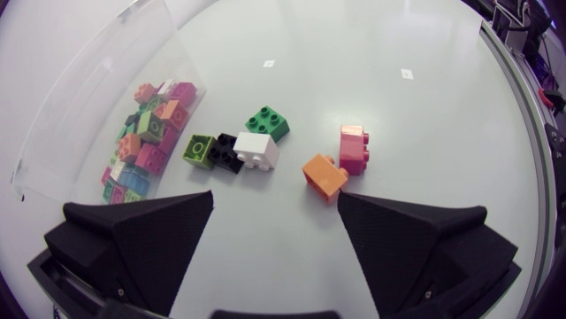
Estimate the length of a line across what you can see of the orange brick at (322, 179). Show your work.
Physical size ≈ 2.2 cm
Opposite edges: (314, 187), (335, 167)
Size in pixels = √((335 − 314)² + (187 − 167)²) = 29 px
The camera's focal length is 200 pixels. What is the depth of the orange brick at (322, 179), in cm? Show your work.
Depth = focal length × physical size ÷ size in pixels = 200 × 2.2 ÷ 29 = 15.2 cm
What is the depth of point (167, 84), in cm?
21.8
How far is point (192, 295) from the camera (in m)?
0.144
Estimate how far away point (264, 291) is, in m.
0.136
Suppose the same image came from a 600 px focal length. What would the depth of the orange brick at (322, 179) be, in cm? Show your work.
Depth = focal length × physical size ÷ size in pixels = 600 × 2.2 ÷ 29 = 45.5 cm
